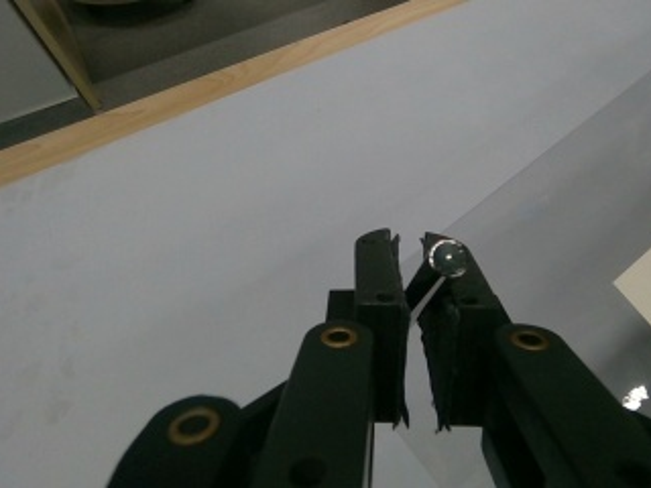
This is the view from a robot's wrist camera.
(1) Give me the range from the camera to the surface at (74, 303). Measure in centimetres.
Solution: 26.9 cm
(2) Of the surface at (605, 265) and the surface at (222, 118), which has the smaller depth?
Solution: the surface at (605, 265)
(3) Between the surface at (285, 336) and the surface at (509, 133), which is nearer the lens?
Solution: the surface at (285, 336)
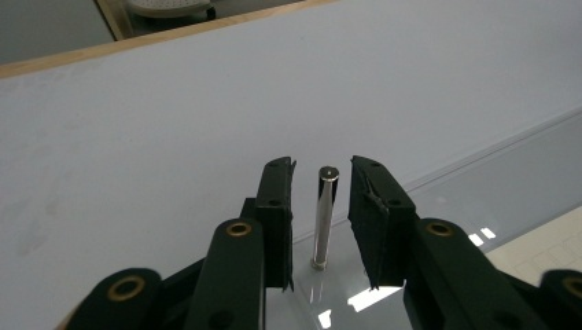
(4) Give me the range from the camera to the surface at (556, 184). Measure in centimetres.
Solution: 16.6 cm
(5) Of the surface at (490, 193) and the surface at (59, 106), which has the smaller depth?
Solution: the surface at (490, 193)
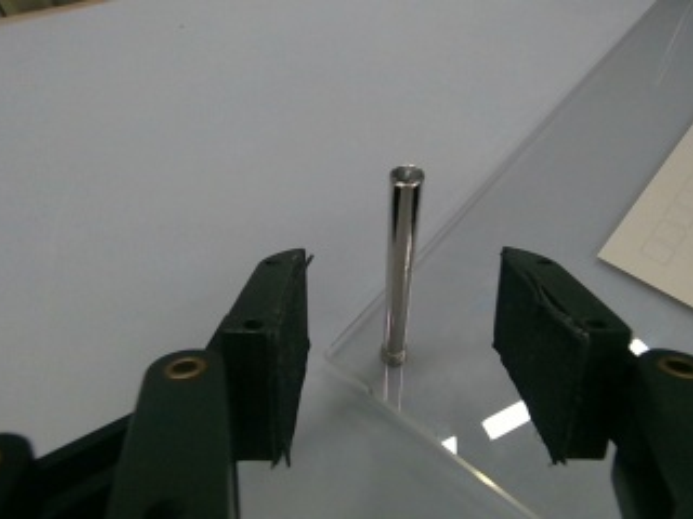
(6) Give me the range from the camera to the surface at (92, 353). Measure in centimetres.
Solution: 14.1 cm
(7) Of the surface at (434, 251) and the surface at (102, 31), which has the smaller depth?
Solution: the surface at (434, 251)
